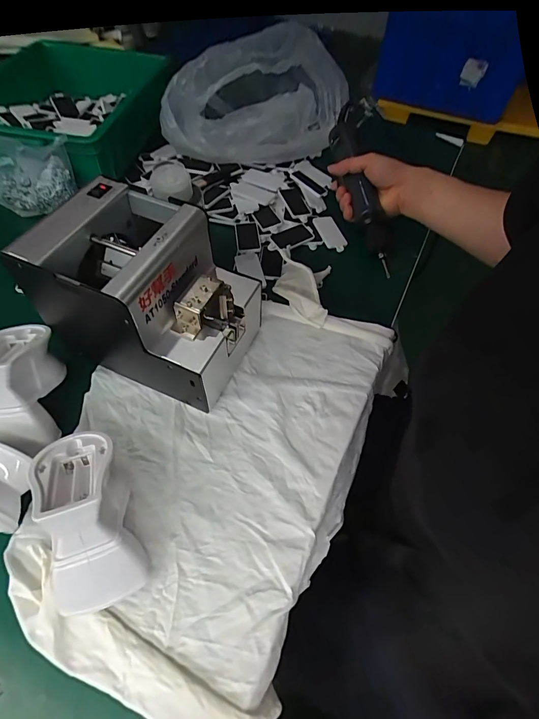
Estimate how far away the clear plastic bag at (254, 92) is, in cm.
59.1
